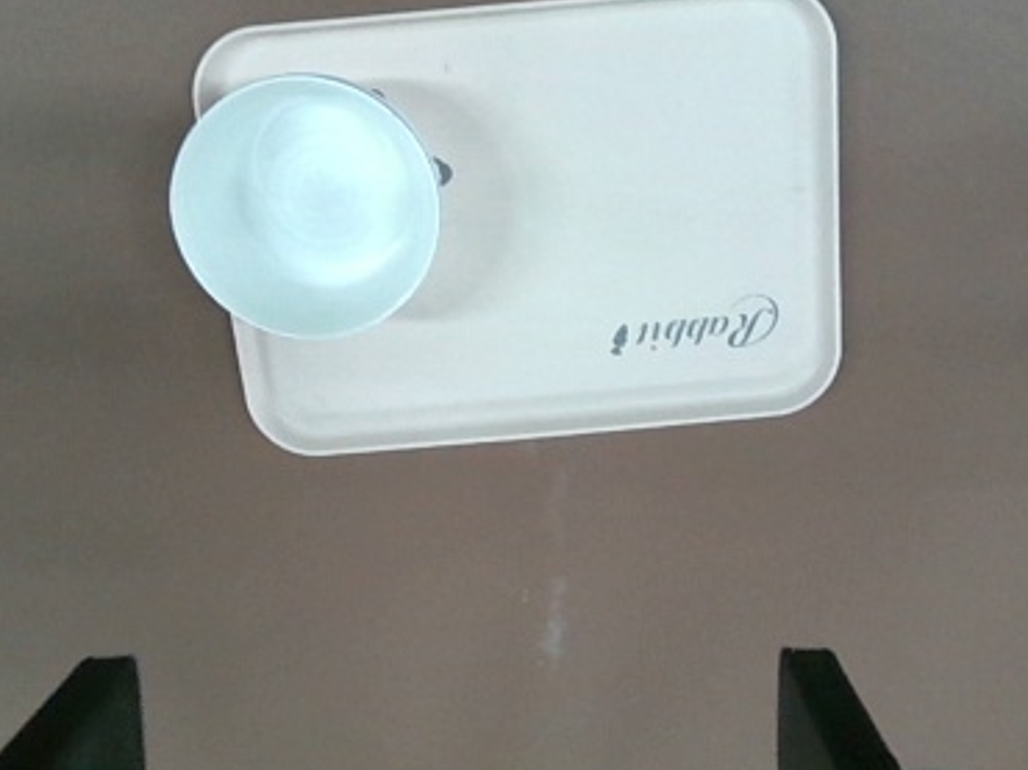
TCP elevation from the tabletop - 0.384m
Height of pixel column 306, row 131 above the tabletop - 0.019m
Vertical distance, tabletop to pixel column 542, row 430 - 0.000m
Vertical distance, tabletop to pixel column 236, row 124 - 0.040m
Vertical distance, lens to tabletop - 0.525m
